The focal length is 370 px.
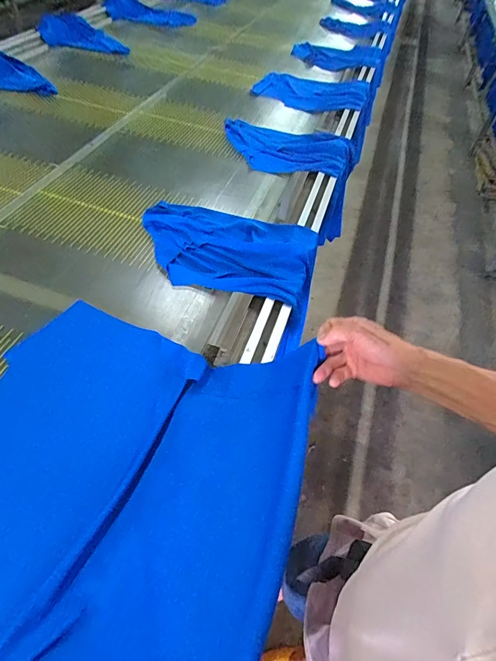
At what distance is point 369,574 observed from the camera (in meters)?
0.35

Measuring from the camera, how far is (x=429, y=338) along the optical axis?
1783 mm

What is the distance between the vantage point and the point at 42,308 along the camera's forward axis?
0.70m

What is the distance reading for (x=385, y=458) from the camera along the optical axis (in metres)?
1.35

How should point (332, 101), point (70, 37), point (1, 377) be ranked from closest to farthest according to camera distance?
1. point (1, 377)
2. point (332, 101)
3. point (70, 37)

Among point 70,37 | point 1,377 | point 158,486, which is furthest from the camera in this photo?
point 70,37

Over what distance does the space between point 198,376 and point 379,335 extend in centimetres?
28.5

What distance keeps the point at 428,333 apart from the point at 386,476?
0.78 m

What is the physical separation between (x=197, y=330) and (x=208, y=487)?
28.1cm

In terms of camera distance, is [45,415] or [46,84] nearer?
[45,415]

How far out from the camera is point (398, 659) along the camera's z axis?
0.814 ft

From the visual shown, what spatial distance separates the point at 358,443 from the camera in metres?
1.37

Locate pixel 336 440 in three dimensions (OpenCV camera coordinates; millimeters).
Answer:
(330, 412, 1376)

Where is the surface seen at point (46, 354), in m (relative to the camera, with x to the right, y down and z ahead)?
(-0.333, 0.039, 0.609)

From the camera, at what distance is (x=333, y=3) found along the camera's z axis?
2190mm

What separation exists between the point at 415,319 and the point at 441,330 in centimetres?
14.4

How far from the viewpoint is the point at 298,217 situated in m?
1.12

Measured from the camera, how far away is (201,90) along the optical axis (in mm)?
1221

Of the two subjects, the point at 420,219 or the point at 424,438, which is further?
the point at 420,219

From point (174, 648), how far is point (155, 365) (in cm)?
36.0

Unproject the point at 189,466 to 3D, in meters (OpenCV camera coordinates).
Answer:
(-0.082, 0.191, 0.517)

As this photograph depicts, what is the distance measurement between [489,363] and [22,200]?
198.8 centimetres

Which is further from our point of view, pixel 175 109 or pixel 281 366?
pixel 175 109
